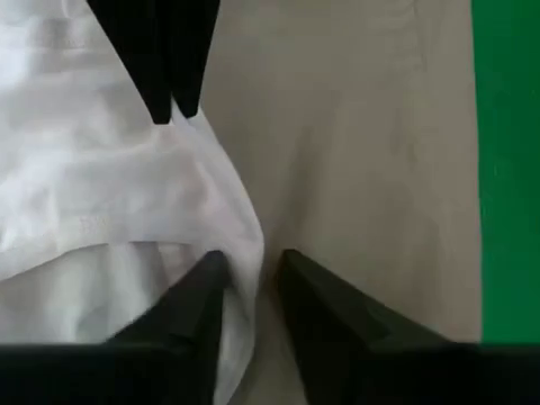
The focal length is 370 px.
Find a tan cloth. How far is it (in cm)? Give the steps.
Pixel: (339, 97)
Endpoints: (237, 169), (476, 169)
Span in pixels = 476 - 237 = 239 px
Actual span ≈ 7.3 cm
Distance from the camera = focal length * actual span / span in pixels = 370 * 7.3 / 239 = 11.3 cm
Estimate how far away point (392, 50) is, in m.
0.11
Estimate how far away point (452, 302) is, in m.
0.10
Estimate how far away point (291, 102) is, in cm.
11.3
